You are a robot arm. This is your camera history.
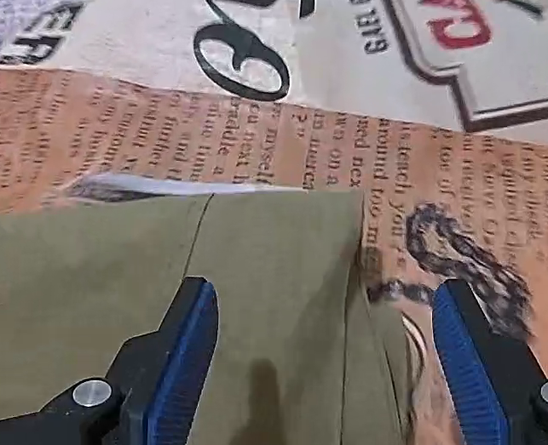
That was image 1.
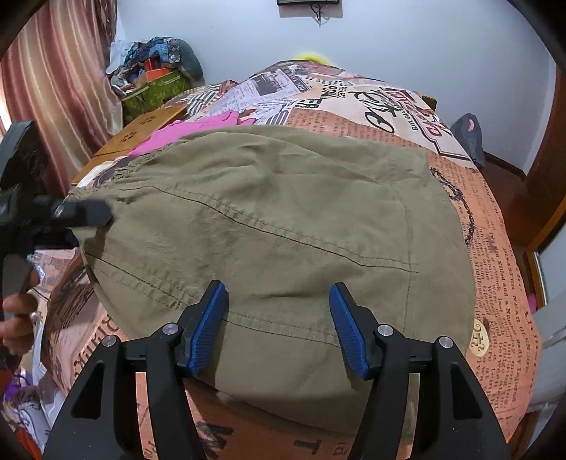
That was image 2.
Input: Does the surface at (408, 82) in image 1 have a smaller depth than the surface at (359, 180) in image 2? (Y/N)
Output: N
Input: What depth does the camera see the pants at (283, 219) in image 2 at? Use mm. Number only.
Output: 145
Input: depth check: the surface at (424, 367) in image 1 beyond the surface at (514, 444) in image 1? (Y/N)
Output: Y
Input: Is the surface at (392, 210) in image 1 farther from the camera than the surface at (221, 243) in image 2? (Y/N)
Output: Y
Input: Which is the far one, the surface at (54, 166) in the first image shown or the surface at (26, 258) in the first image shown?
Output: surface at (54, 166) in the first image shown
